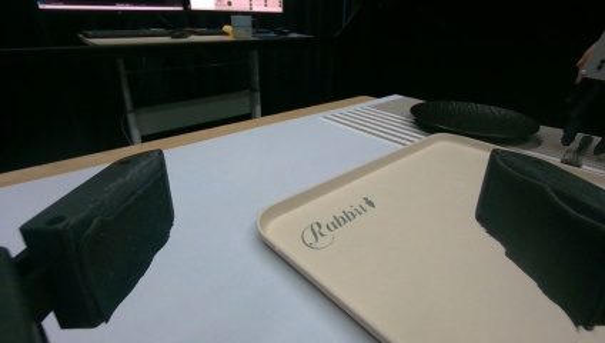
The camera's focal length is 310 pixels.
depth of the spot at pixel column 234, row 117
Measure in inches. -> 75.3 inches
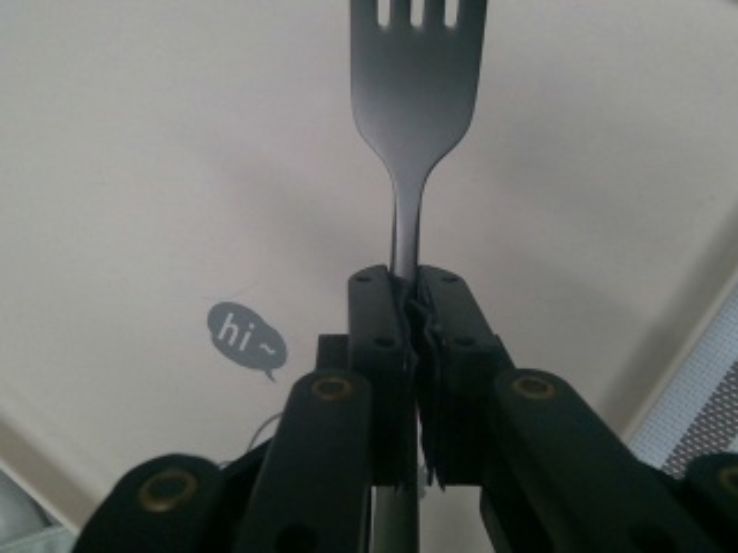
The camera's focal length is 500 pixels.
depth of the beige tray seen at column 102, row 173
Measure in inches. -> 7.4 inches
